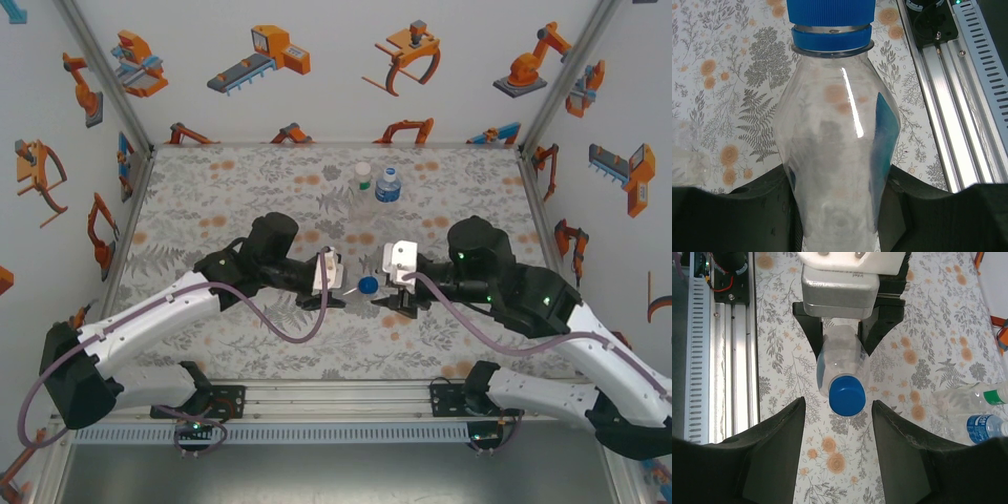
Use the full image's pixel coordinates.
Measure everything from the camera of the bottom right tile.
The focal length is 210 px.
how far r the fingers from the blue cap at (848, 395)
0.7in

